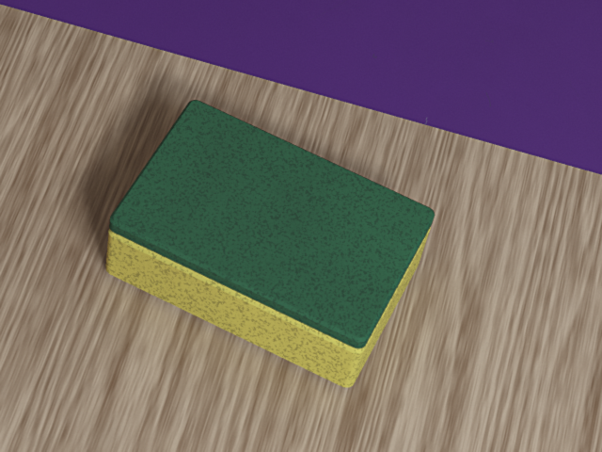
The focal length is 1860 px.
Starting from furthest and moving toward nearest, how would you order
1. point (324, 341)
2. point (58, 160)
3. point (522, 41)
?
point (522, 41)
point (58, 160)
point (324, 341)

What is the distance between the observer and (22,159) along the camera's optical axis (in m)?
0.64

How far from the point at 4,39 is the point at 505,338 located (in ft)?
0.69

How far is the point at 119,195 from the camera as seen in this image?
635 millimetres

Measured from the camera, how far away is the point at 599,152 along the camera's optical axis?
0.68 meters

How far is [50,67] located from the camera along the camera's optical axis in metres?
0.66

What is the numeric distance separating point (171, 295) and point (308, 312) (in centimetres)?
5.1

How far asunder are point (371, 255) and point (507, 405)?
6.8 cm

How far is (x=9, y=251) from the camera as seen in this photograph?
61.6 centimetres

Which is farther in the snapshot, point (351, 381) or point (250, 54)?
point (250, 54)

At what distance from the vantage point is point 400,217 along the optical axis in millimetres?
606

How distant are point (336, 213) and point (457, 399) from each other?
73 mm

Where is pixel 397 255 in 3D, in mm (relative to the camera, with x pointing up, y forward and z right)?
(-10, 597, 31)

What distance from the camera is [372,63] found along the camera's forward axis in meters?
0.69

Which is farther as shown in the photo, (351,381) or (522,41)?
(522,41)

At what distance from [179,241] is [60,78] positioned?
0.10 m

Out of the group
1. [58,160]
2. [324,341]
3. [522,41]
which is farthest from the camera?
[522,41]

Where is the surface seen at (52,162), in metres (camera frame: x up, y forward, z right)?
(0.022, 0.639, -0.086)

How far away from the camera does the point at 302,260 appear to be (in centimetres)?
59.1

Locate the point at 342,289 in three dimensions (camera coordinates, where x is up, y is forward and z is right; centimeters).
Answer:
(-2.0, 58.7, 1.3)

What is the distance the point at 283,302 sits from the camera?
22.88 inches

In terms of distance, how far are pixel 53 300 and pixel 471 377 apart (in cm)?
14.0
